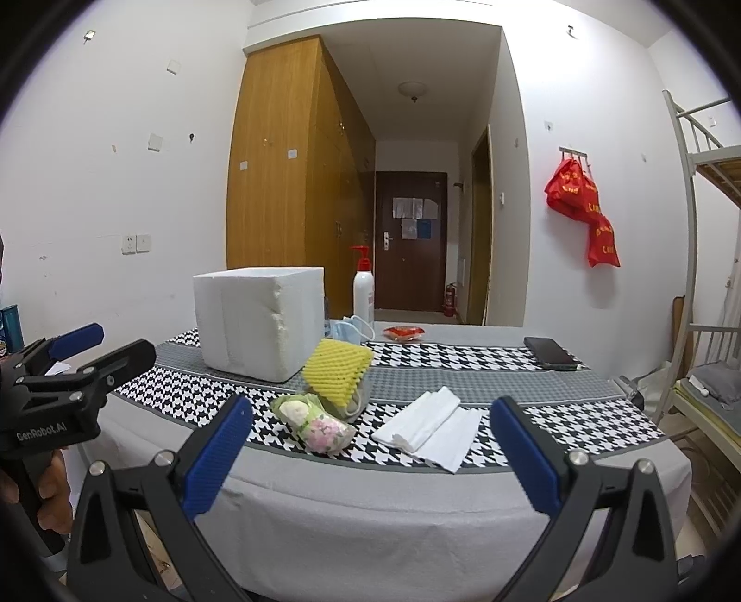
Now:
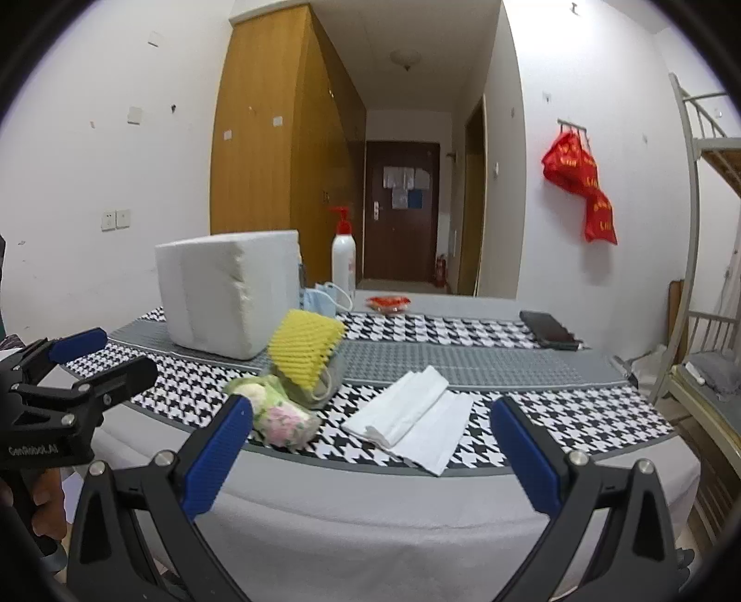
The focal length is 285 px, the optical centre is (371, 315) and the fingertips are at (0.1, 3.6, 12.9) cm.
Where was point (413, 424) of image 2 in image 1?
[432, 433]
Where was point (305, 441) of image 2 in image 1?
[342, 448]
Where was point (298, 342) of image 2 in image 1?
[333, 366]
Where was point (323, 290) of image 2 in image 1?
[350, 322]
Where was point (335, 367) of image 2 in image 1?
[363, 389]
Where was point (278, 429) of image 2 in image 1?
[320, 438]
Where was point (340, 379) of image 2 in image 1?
[367, 398]
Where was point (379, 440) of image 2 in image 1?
[404, 446]
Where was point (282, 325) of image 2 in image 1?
[315, 352]
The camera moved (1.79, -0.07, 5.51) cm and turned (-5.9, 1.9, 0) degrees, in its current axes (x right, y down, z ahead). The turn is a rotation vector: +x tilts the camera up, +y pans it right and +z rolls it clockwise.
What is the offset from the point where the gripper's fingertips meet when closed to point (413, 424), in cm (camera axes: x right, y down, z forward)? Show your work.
Same point in image 1: (432, 433)
Lens distortion: too large to triangulate
Estimated depth ≈ 24.8 cm
Right of the camera ≈ 4.0 cm
Down from the camera ≈ 10.1 cm
From the fingertips = (right, down, depth) − fingertips = (4.0, 10.1, 24.8) − (0.1, 3.6, 12.9) = (3.9, 6.5, 11.9) cm
Between the fingers? no
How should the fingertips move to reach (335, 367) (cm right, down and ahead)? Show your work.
Same point in image 1: (363, 389)
Lens distortion: small
With the camera's turn undone = (363, 389) rotated by (5.9, -1.9, 0) degrees = (354, 358)
Disparity in x = 354 − 335 = 19 px
Pixels from centre = 354 − 371 = -17 px
Depth = (focal length × move right − pixels from centre × move ahead) ÷ disparity = (285 × 1.79 − (-17) × 5.51) ÷ 19 = (510.15 − (-93.67)) ÷ 19 = 603.82 ÷ 19 = 31.8 cm
Right of the camera ≈ -4.0 cm
Down from the camera ≈ 6.0 cm
From the fingertips = (right, down, depth) − fingertips = (-4.0, 6.0, 31.8) − (0.1, 3.6, 12.9) = (-4.1, 2.4, 18.9) cm
Between the fingers? no
